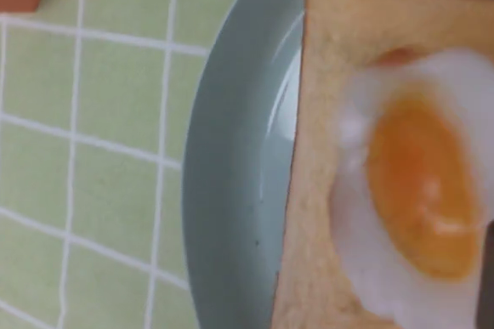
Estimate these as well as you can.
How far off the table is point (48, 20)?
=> Approx. 0.0 centimetres.
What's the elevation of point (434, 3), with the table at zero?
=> Approx. 2.1 centimetres.
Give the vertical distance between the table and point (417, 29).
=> Approx. 2.0 centimetres.
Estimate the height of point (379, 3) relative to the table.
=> Approx. 2.0 centimetres.
